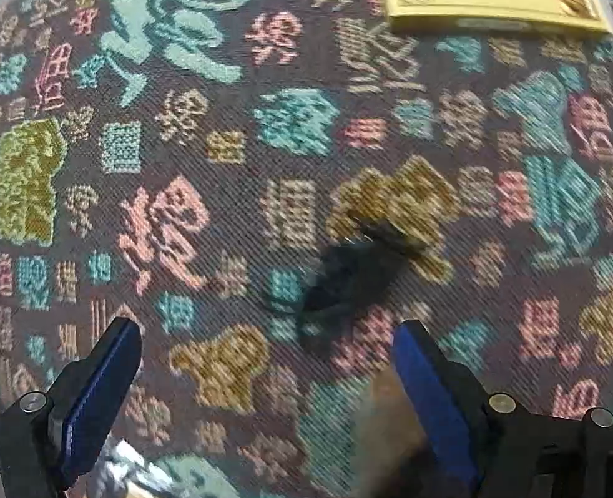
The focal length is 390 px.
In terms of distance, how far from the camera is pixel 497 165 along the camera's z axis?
0.626ft

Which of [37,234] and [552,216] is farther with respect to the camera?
[37,234]

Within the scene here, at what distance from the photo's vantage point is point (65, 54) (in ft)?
0.741

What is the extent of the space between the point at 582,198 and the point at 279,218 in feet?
0.586

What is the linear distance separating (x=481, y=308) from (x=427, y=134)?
0.097m

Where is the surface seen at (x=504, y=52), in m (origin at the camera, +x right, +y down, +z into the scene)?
(0.125, -0.116, 0.192)

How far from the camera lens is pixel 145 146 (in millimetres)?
214

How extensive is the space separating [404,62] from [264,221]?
12.2 cm

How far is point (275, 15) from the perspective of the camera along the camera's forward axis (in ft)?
0.683

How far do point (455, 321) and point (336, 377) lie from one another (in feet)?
0.225

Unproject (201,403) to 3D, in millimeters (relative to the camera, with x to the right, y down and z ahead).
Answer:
(-58, 90, 204)

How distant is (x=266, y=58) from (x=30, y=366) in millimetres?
266

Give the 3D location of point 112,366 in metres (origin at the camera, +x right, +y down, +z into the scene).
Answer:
(-0.049, 0.031, 0.087)

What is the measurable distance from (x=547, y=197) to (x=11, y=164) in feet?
1.199

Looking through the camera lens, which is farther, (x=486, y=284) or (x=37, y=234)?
(x=37, y=234)

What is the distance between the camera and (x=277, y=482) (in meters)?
0.197

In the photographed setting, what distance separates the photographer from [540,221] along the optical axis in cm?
18.7

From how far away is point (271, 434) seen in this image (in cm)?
19.9

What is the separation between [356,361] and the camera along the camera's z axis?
0.642 feet

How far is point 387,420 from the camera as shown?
0.630 ft

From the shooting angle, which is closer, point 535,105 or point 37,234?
point 535,105
